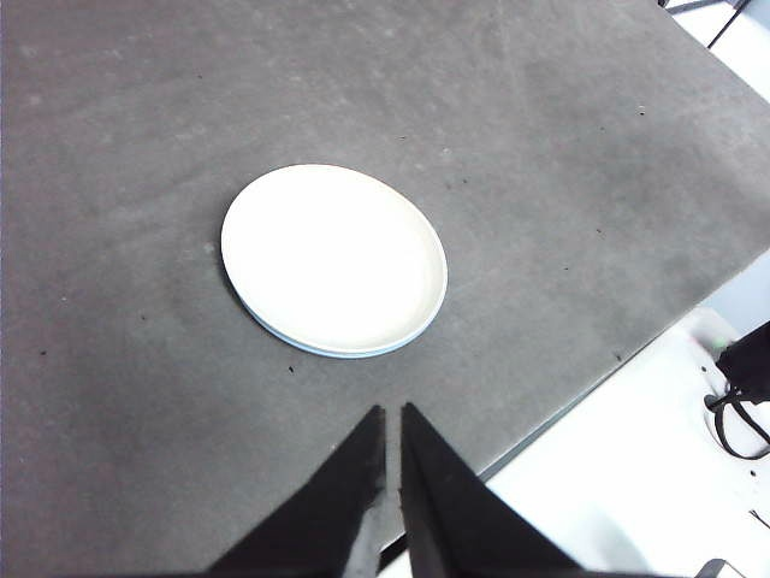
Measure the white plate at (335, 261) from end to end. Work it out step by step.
True size ≈ 20.9 cm
Endpoints: (230, 209), (436, 312)
Size in the image = sqrt((436 - 230)^2 + (312 - 209)^2) = 230 px
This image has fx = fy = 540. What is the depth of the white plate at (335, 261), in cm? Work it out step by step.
Distance from the camera = focal length * true size / size in the image = 540 * 20.9 / 230 = 49.1 cm
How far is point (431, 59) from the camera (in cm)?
71.4
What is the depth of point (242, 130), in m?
0.570
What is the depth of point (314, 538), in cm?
7.3
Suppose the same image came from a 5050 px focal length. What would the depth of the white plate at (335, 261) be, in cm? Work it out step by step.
Distance from the camera = focal length * true size / size in the image = 5050 * 20.9 / 230 = 458.9 cm
